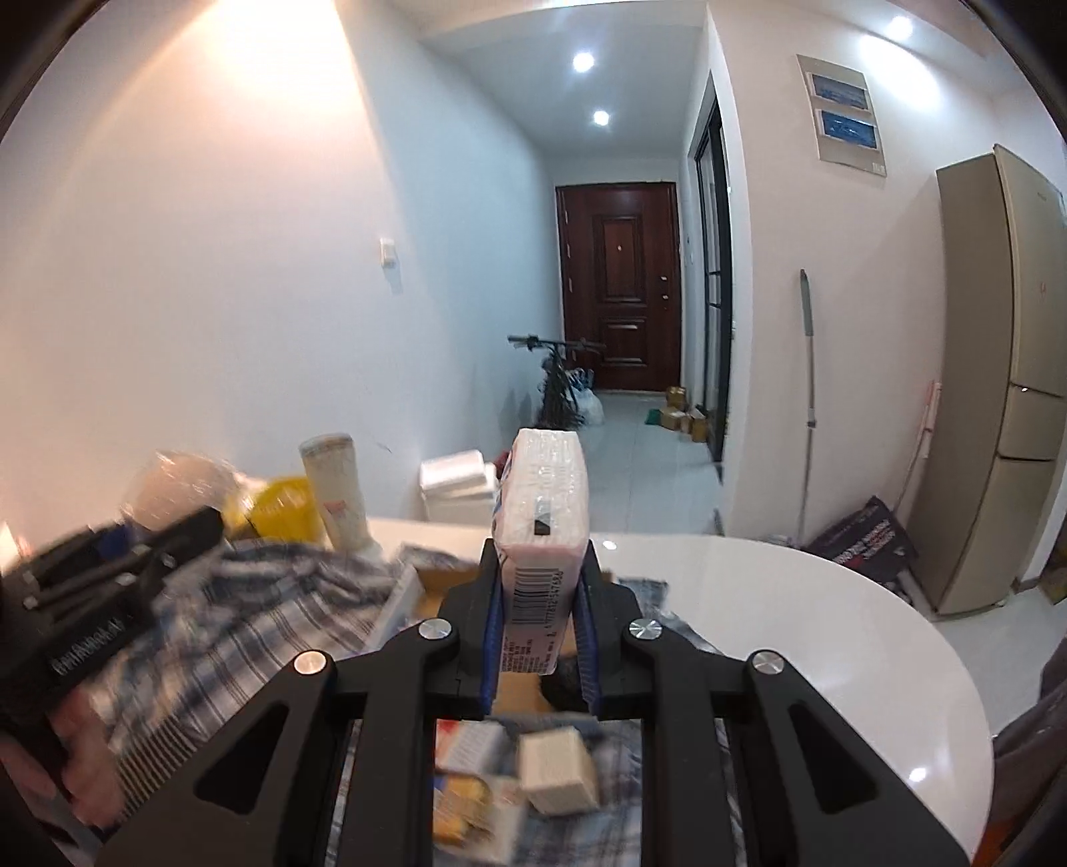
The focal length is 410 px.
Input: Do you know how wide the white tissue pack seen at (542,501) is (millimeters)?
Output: roughly 20 millimeters
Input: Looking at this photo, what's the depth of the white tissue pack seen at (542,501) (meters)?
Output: roughly 0.096 meters
